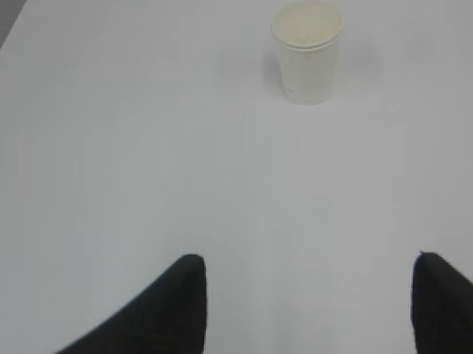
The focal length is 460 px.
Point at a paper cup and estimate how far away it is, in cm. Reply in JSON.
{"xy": [306, 27], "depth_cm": 45.2}
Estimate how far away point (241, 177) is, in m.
0.403
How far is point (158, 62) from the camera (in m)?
0.506
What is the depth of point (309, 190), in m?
0.394
